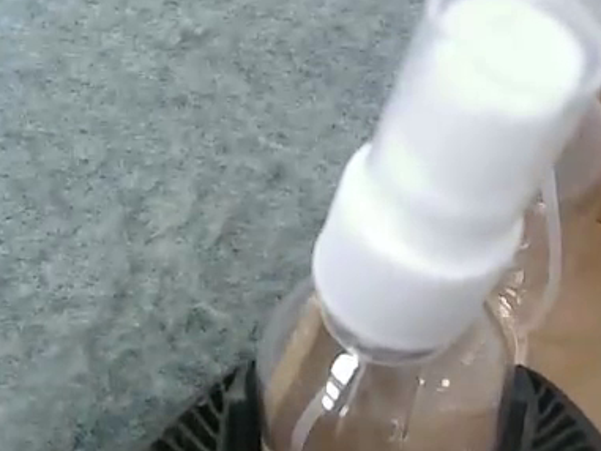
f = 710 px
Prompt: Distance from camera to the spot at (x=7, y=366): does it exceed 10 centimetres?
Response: yes

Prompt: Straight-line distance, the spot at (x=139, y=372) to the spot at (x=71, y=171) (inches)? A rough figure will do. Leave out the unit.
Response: 4

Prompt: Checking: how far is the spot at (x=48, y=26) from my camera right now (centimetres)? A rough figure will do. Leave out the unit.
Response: 33

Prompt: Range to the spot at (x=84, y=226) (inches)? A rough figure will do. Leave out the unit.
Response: 10

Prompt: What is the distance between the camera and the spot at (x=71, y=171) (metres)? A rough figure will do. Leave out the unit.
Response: 0.28

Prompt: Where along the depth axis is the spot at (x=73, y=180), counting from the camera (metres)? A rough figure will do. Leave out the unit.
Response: 0.28

